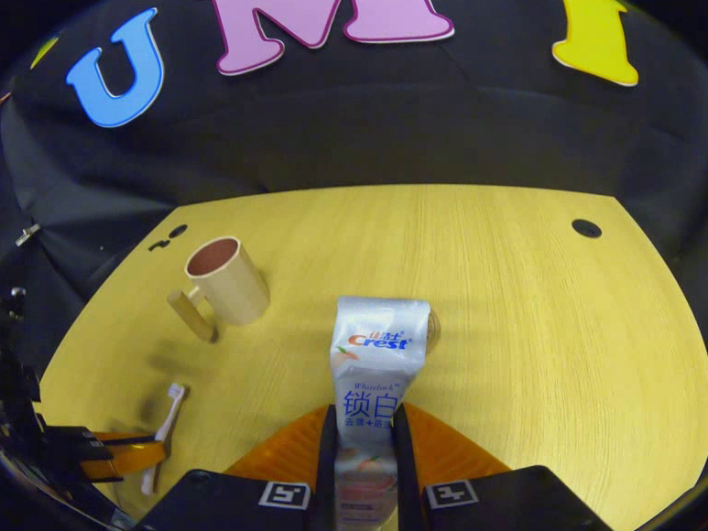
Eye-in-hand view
Q: What's the difference between how far the spot at pixel (169, 137) is and how far the spot at pixel (372, 80) is from the camera? Tell me briefly.
A: Close to 11.4 cm.
Q: How much distance separates the camera from the spot at pixel (588, 334)? Tell me briefly.
A: Roughly 25.5 cm.
Q: What depth does the camera see the spot at pixel (281, 475) at? Tell me briefly.
A: 7.2 cm.
Q: Which sits in front relative to the camera, the spot at pixel (322, 383) or the spot at pixel (205, 134)? Tell me briefly.
A: The spot at pixel (322, 383).
